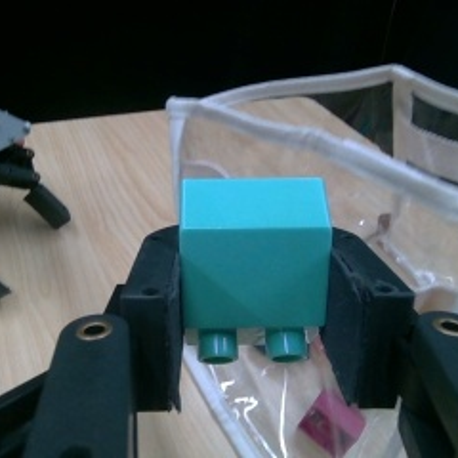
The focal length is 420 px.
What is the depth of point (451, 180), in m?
0.291
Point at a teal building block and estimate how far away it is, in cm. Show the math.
Pixel: (252, 220)
Edges: (255, 178), (255, 344)
Apparent size = 344 − 178 = 166 px
Real size ≈ 3.9 cm
Depth = focal length × real size ÷ apparent size = 420 × 3.9 ÷ 166 = 9.9 cm
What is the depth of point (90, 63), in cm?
136.5
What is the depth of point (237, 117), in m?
0.213
